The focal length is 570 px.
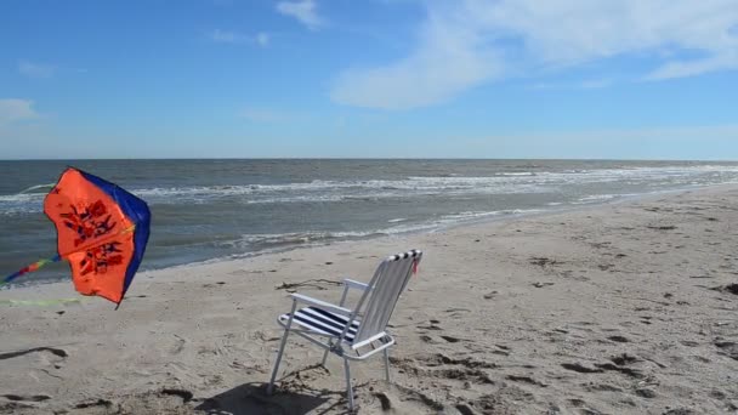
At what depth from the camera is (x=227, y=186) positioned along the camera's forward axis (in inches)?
1133

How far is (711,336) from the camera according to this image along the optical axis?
443 centimetres

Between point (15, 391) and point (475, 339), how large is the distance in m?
3.26

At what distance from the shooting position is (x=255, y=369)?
402 cm

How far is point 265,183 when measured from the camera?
3178 centimetres

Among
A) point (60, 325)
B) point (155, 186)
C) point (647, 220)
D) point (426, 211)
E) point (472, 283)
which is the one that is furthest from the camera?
point (155, 186)

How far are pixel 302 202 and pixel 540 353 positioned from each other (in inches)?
643

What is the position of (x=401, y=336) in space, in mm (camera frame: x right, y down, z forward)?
(268, 1076, 4723)

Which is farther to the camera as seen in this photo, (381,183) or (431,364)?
(381,183)

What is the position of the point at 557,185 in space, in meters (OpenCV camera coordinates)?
(10.48, -1.25, 31.50)

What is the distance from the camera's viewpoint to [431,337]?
4664 mm

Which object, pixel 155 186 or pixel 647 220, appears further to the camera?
pixel 155 186

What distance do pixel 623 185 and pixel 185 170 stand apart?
35860 mm

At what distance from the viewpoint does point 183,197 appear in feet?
72.7

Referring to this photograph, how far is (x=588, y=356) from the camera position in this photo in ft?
13.5

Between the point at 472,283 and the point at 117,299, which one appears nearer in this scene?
the point at 117,299

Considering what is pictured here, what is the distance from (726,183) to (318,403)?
34557 mm

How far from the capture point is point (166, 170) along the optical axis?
167 ft

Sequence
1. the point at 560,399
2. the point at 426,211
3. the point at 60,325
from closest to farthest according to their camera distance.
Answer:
the point at 560,399 → the point at 60,325 → the point at 426,211

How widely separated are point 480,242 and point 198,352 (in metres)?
6.68

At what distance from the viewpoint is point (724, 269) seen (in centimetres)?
691

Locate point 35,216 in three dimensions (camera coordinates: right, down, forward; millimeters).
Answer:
(-8929, 244, 15211)

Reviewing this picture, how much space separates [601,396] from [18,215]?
53.7 feet
